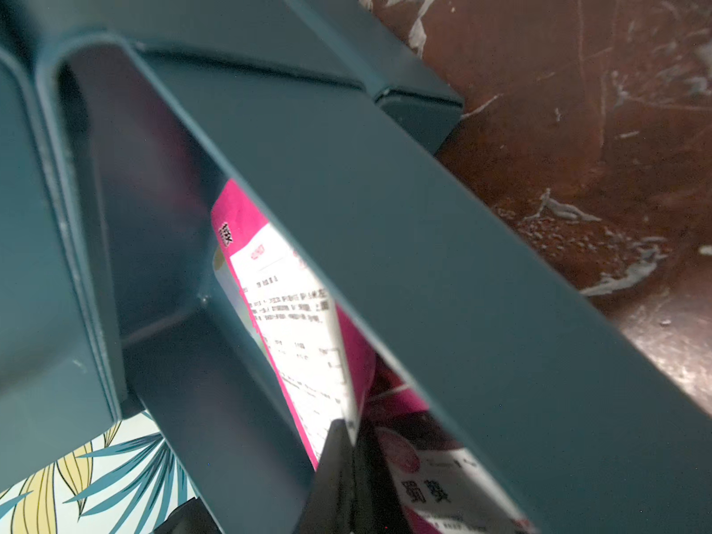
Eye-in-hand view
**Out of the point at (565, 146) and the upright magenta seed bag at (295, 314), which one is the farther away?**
The point at (565, 146)

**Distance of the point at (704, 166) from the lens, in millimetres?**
105 mm

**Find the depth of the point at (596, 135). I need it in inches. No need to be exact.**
5 in

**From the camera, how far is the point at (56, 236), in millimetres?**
60 mm

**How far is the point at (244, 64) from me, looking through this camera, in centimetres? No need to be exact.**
6 cm

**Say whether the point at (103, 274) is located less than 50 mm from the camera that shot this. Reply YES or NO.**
NO

